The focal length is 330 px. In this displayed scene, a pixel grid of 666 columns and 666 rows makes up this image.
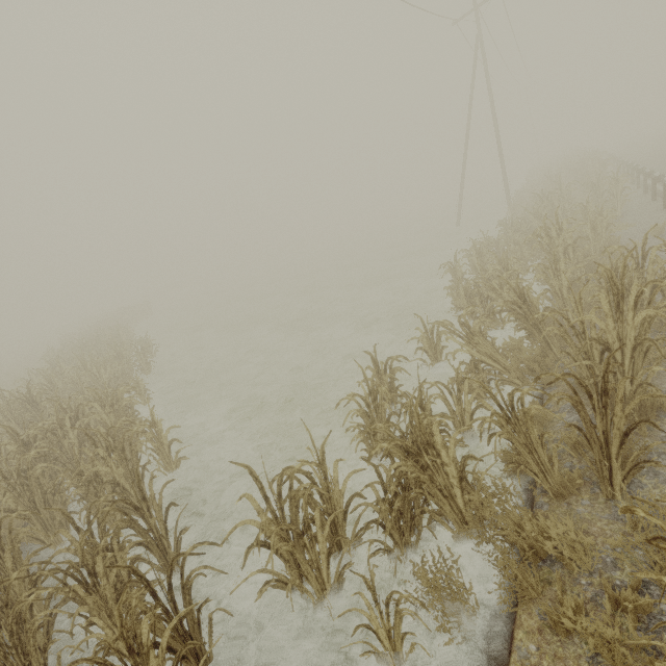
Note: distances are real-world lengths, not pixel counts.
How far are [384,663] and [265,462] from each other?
415 centimetres

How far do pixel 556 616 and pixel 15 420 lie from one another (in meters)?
12.0

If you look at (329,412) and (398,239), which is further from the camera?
(398,239)

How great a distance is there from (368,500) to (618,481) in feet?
10.3

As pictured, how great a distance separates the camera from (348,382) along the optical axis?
904 cm

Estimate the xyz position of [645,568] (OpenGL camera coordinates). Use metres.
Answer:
(2.53, -1.91, -2.69)

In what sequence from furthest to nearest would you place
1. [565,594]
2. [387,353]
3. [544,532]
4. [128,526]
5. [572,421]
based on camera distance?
[387,353]
[572,421]
[128,526]
[544,532]
[565,594]

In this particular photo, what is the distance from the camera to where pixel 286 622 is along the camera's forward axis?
372cm

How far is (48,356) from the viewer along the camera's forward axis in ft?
62.3

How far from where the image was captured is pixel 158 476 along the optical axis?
713cm

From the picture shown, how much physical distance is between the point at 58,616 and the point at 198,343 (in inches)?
591

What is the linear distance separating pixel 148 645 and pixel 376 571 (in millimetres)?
2519

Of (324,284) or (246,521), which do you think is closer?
(246,521)

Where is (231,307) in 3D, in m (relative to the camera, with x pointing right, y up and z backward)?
(-8.22, 2.07, -26.98)

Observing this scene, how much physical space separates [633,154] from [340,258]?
2653 centimetres

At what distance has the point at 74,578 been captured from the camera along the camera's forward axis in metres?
3.37

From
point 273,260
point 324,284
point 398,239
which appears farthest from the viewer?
point 273,260

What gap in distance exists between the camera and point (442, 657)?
3.05 metres

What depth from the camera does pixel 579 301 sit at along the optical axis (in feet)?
13.0

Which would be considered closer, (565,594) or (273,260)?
(565,594)
